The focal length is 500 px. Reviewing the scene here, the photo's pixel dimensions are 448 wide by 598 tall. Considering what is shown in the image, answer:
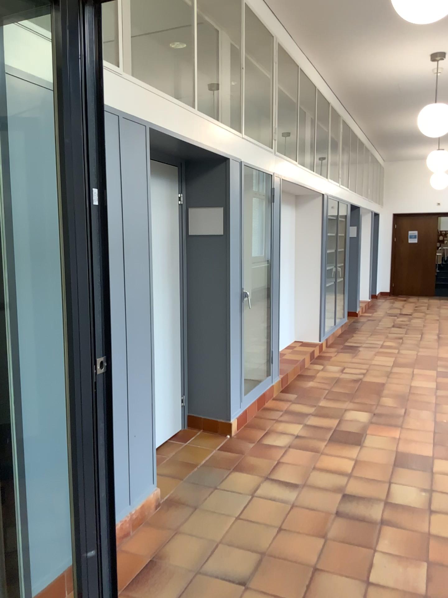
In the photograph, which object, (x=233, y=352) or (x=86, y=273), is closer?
(x=86, y=273)

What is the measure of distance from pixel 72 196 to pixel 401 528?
2400 mm

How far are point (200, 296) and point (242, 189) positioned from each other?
1107 mm

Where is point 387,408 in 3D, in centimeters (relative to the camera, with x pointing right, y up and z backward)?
(149, -106, -451)

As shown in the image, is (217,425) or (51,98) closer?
(51,98)

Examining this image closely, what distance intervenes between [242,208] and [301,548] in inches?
108

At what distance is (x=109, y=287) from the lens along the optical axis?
245cm

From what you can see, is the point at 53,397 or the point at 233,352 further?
the point at 233,352

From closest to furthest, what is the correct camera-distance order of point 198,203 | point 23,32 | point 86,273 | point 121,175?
point 86,273 → point 23,32 → point 121,175 → point 198,203

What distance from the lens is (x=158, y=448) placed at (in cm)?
361

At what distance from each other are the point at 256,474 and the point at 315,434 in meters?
0.83

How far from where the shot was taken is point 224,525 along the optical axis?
2689 millimetres

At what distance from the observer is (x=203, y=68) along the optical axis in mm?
3320

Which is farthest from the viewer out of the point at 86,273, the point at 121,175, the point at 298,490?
the point at 298,490

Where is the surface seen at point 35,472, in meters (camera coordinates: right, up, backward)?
(-0.77, -0.74, -2.03)

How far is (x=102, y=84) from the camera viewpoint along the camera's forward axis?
2.34 meters

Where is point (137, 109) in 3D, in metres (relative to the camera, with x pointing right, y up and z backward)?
(-0.44, 0.93, -2.54)

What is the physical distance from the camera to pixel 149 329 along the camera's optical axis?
106 inches

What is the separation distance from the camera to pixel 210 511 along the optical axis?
2826 mm

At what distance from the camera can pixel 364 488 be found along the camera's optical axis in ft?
10.1

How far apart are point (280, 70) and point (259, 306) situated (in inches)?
89.5

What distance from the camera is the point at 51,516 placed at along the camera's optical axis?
6.90 feet

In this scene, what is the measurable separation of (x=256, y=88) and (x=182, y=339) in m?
2.29
